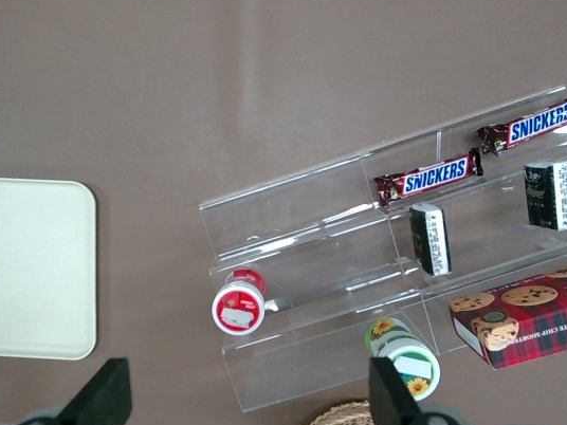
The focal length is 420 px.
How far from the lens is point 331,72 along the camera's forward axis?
22.37 inches

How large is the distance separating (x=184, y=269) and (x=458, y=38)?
48.7 cm

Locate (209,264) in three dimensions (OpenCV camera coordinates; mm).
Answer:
(-104, 74, 594)

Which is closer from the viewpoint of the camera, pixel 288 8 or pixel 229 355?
pixel 229 355

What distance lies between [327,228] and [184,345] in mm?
267

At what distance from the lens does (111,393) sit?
124 mm

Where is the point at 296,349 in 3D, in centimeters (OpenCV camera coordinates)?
(1.6, 17.1, 52.0)

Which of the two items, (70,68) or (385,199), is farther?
(70,68)

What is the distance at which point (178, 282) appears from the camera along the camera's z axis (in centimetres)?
59.9

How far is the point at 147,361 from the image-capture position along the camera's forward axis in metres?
0.609

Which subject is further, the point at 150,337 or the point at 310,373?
the point at 150,337

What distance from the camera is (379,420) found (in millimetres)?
129

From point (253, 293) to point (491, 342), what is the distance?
8.56 inches

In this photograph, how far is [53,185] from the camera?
0.587 m

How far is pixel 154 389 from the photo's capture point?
613 mm

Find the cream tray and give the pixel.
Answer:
[10, 270]

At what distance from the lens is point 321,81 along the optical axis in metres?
0.569

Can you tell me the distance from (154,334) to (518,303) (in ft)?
1.533
